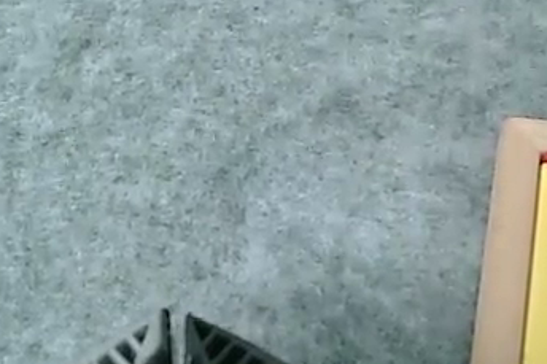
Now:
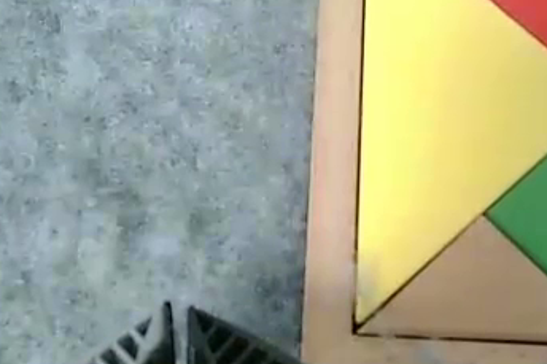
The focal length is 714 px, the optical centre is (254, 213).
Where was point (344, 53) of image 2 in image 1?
[510, 296]
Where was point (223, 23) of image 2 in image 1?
[393, 240]
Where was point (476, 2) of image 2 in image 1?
out of view
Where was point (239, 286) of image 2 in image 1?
out of view
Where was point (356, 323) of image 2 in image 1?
out of view
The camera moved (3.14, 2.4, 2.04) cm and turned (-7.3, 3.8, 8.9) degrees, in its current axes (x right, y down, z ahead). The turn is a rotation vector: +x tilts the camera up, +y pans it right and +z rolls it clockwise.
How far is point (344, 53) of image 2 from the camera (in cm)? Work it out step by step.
Same point in image 1: (510, 296)
Lens distortion: small
Without the rotation = (510, 296) rotated by (7.3, -3.8, -8.9) degrees = (460, 168)
Disparity in x = 460 − 344 = 116 px
Pixels from centre = 460 − 254 = 206 px
Depth = (focal length × move right − pixels from centre × move ahead) / disparity = (714 × 3.14 − 206 × 2.04) / 116 = (2241.96 − 420.24) / 116 = 1821.72 / 116 = 15.7 cm
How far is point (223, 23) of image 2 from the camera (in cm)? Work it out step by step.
Same point in image 1: (393, 240)
Lens distortion: small
Without the rotation = (393, 240) rotated by (7.3, -3.8, -8.9) degrees = (341, 131)
Disparity in x = 341 − 223 = 118 px
Pixels from centre = 341 − 254 = 87 px
Depth = (focal length × move right − pixels from centre × move ahead) / disparity = (714 × 3.14 − 87 × 2.04) / 118 = (2241.96 − 177.48) / 118 = 2064.48 / 118 = 17.5 cm
